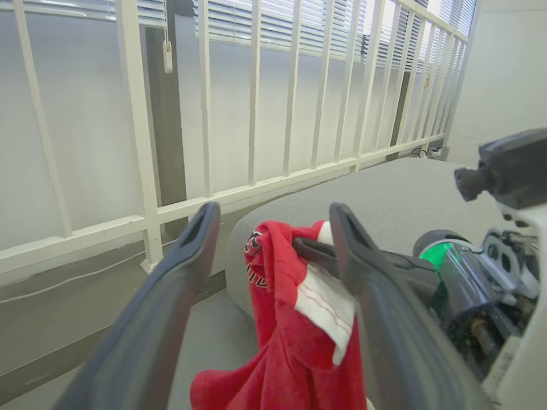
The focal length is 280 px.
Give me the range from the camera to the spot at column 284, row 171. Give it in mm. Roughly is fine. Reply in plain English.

As far as I can tell, the spot at column 284, row 171 is 1131 mm from the camera.

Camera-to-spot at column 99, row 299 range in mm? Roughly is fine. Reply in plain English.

The spot at column 99, row 299 sits 702 mm from the camera.

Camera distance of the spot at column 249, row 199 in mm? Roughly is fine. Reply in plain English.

The camera depth at the spot at column 249, row 199 is 1272 mm.

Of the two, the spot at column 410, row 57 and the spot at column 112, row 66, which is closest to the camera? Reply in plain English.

Between the spot at column 112, row 66 and the spot at column 410, row 57, the nearer to the camera turns out to be the spot at column 112, row 66.

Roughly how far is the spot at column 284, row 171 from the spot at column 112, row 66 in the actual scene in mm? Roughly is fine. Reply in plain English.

The real-world distance between the spot at column 284, row 171 and the spot at column 112, row 66 is approximately 681 mm.

